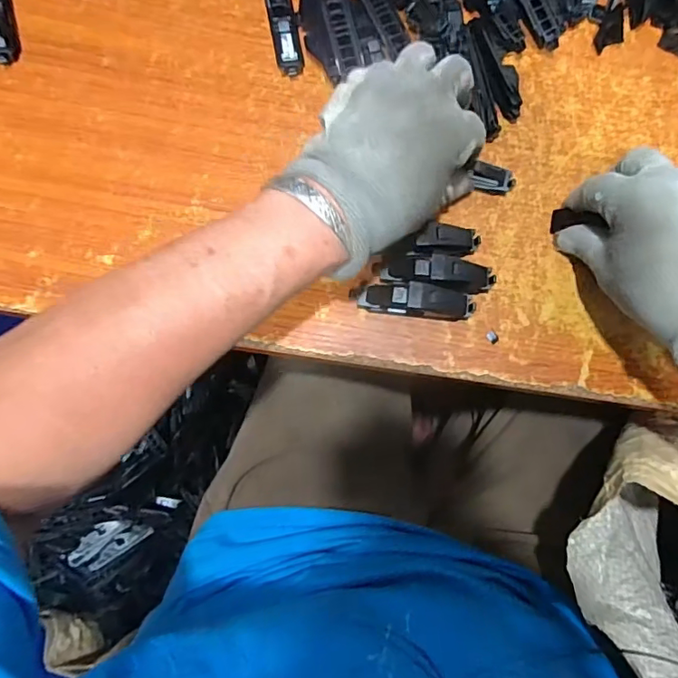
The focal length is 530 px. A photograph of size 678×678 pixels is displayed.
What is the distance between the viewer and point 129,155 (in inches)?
15.20

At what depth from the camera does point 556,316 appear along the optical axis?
355 millimetres

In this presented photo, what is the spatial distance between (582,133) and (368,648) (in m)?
0.367

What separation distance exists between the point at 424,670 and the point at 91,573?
56.2 centimetres

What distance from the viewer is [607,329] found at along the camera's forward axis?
0.352 metres

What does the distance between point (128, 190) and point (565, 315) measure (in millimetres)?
311

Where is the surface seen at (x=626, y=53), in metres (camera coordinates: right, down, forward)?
(0.227, -0.224, 0.382)

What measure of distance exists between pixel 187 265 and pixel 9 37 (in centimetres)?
26.3

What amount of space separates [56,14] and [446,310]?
0.351m

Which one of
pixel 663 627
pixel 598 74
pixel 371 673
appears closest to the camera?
pixel 371 673

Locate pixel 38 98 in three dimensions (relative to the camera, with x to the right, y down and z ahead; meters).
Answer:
(-0.203, -0.168, 0.397)

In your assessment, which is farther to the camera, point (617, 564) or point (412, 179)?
point (617, 564)

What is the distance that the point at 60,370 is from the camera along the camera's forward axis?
25.4 cm

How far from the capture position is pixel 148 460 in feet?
2.375

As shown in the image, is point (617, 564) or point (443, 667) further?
point (617, 564)

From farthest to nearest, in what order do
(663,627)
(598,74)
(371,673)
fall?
(598,74)
(663,627)
(371,673)

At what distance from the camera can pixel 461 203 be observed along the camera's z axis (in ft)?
1.217

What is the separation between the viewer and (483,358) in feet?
1.158

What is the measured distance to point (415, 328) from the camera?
1.172 ft

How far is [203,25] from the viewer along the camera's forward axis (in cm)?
40.1

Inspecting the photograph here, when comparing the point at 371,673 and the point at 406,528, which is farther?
the point at 406,528

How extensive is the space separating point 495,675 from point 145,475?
539mm

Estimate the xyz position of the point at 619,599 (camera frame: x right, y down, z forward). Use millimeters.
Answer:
(199, 182, 357)
